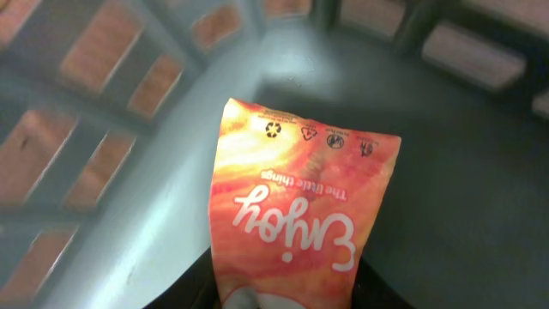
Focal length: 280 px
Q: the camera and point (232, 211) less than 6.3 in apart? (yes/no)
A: Yes.
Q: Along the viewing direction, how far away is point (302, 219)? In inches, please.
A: About 2.5 in.
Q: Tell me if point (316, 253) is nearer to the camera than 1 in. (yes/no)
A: No.
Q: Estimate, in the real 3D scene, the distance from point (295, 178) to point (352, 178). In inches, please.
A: About 0.5 in.
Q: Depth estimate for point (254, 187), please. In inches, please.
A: About 2.7 in.
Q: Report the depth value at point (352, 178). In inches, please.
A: About 2.6 in.
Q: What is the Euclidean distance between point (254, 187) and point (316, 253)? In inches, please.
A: About 0.8 in.
